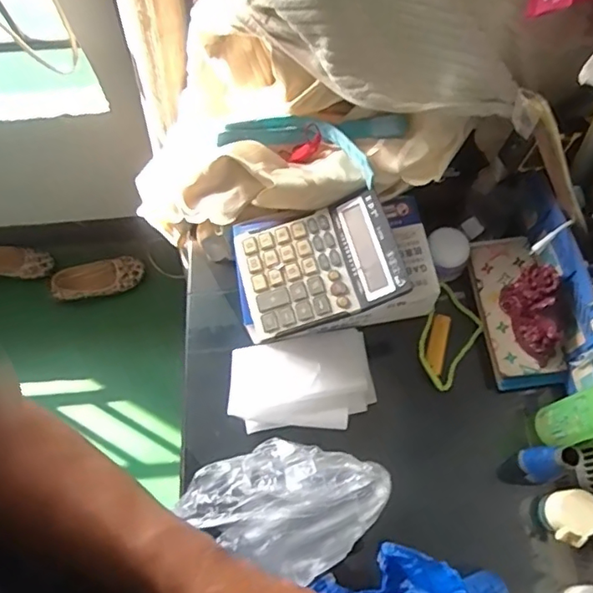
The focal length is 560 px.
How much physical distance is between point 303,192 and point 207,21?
247 millimetres

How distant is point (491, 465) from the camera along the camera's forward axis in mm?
767

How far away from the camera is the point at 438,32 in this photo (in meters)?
0.518

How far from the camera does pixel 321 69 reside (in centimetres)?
57.3

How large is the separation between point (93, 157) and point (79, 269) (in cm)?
43.4

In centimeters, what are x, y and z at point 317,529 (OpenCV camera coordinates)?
(2.3, 24.0, 59.0)

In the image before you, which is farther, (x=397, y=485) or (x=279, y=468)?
(x=397, y=485)

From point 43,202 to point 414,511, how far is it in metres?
1.260

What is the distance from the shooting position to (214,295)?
73.8 cm

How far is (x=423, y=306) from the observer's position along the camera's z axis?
0.656m

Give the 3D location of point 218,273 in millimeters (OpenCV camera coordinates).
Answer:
(-103, -32, 748)

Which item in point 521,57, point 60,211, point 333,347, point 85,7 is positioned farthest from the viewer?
point 60,211

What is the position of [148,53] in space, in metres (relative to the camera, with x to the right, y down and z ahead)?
(-0.215, -0.355, 0.802)

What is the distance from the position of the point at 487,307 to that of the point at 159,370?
3.681ft

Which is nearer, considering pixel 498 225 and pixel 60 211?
pixel 498 225

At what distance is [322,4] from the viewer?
517 millimetres

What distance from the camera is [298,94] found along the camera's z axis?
62.6cm

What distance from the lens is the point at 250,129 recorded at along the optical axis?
2.204 feet

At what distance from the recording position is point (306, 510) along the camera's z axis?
579 millimetres

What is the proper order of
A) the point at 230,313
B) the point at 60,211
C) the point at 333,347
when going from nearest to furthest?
1. the point at 333,347
2. the point at 230,313
3. the point at 60,211

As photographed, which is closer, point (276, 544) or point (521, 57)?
point (521, 57)

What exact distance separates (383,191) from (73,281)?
1.282 m

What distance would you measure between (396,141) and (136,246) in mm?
1268
